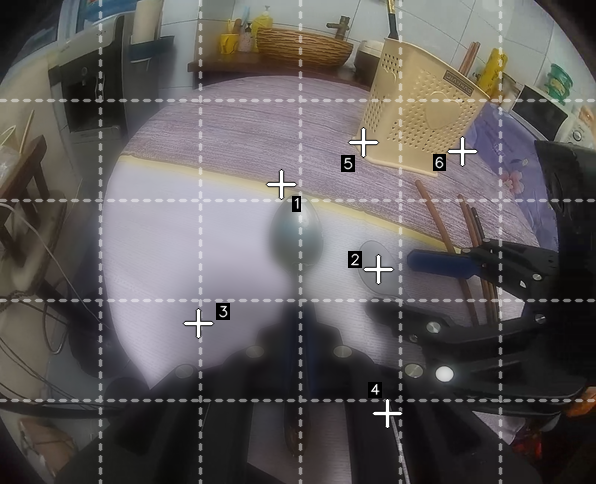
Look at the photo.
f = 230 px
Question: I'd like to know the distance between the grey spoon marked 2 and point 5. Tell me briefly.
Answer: The distance is about 7.3 inches.

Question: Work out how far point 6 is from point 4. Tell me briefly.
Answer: Roughly 23.5 inches in a straight line.

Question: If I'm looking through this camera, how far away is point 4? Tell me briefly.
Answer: Estimated at 1.9 inches.

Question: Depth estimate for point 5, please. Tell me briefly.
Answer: Point 5 sits about 10.1 inches away.

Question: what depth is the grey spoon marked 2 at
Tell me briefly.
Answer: Approximately 5.9 inches.

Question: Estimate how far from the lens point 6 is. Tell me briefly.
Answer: 16.3 inches or so.

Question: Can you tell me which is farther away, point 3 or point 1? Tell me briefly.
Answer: Point 1 is the farther one.

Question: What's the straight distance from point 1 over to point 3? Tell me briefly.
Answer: That's roughly 5.2 inches.

